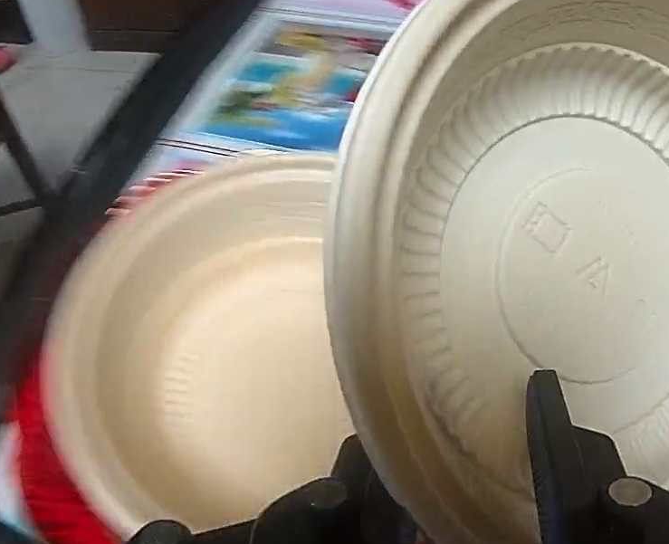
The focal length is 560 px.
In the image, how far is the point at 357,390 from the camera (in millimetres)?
84

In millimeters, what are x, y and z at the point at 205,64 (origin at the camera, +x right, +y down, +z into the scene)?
(-94, -138, 360)

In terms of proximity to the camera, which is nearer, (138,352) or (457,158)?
(457,158)

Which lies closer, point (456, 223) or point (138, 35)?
point (456, 223)

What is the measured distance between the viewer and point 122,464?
15.2 centimetres

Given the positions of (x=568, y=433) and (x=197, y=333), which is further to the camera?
(x=197, y=333)

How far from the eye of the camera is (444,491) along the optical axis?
3.57 inches

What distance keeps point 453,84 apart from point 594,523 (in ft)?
0.263

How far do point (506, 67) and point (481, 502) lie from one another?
3.60 inches

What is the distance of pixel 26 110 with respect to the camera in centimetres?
154.0

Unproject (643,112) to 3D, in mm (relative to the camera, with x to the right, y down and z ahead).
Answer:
(78, -41, 123)

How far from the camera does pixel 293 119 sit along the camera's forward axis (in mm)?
321

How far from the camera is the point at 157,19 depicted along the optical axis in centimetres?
150.4

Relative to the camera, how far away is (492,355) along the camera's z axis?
4.80 inches

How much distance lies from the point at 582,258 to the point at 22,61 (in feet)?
6.997

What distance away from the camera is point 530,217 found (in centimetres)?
12.5

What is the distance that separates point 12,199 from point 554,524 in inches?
59.25

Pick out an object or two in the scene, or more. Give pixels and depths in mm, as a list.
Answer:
- beige bowl (195,354): 182 mm
- beige round lid-like plate (602,209): 127 mm
